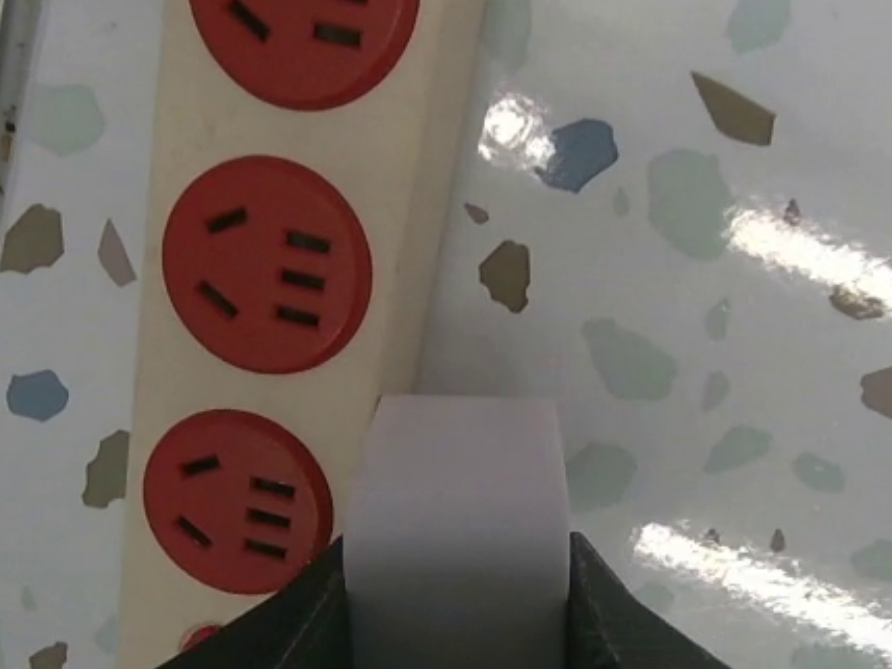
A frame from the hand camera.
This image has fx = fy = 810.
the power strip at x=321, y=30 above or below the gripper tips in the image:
above
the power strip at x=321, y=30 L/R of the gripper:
left
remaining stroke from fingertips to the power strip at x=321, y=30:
4.8 cm
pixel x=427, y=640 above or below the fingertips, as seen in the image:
below
